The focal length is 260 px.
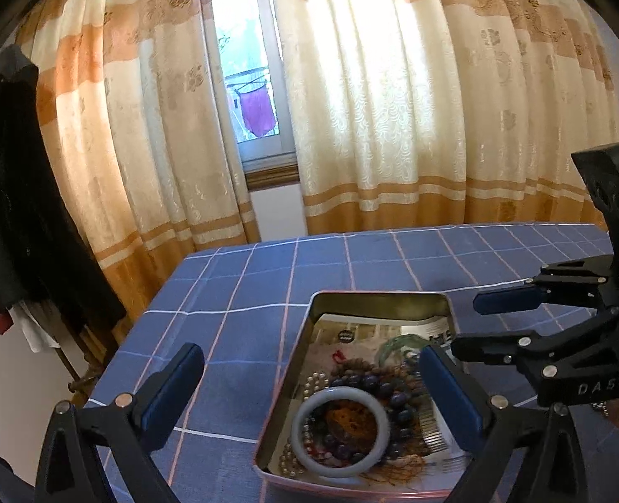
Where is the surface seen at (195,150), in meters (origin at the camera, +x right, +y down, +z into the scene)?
(-0.322, -0.292, 0.641)

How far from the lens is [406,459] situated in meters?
0.135

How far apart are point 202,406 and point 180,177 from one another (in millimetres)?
652

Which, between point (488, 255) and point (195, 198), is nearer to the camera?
point (488, 255)

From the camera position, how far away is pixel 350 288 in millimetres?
346

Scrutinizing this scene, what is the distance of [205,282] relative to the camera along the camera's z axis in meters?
0.420

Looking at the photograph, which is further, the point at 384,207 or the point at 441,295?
the point at 384,207

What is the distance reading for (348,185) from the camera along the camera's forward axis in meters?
0.805

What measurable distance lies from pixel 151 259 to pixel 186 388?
0.924m

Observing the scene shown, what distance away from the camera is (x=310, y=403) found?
0.553ft

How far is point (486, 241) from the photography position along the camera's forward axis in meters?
0.403

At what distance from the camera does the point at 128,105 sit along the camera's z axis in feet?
1.973

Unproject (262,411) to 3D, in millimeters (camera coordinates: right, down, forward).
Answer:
(-44, 146, 200)

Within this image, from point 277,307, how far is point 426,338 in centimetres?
19.1

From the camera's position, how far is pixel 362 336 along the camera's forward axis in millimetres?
268

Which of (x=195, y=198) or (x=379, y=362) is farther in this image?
(x=195, y=198)

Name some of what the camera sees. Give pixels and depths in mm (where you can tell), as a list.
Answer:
- blue checked tablecloth (241, 317): 327 mm
- pale jade bangle (338, 432)
- shallow metal tin (376, 303): 271 mm

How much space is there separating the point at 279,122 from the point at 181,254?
590mm
